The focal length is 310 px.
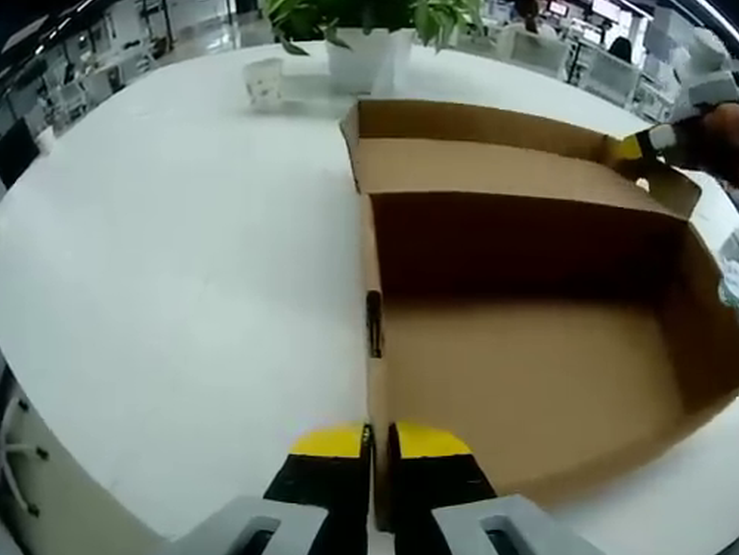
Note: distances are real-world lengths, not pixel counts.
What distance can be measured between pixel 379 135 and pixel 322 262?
134 millimetres

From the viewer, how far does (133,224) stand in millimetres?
283

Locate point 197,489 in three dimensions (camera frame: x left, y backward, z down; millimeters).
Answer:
(108, -139, 130)

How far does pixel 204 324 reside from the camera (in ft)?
0.687

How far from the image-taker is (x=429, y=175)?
8.44 inches

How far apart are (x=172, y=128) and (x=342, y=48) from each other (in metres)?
0.330

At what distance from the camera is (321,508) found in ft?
0.192

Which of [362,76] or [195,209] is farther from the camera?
[362,76]

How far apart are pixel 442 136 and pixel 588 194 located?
0.145 m

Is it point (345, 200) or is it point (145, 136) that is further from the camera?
point (145, 136)

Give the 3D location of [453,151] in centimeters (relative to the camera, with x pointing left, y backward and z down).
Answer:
(-7.3, -25.3, -11.1)

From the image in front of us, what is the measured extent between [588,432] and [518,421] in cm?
6.0

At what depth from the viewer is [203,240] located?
0.262 meters

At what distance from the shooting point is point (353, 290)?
0.230 m

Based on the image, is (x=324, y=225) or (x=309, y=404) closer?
(x=309, y=404)

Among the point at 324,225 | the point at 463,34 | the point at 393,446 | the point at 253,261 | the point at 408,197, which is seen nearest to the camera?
the point at 393,446

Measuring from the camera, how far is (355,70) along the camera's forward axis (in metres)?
0.433

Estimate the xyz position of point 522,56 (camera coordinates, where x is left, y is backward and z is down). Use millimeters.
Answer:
(-1078, -1622, -1580)

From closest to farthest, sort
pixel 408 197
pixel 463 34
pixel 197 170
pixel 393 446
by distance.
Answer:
pixel 393 446
pixel 408 197
pixel 197 170
pixel 463 34

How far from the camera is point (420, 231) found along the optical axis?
0.595 ft

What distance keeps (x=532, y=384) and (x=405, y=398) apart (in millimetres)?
87

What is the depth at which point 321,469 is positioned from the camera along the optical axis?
0.246 ft

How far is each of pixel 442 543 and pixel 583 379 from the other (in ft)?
0.635
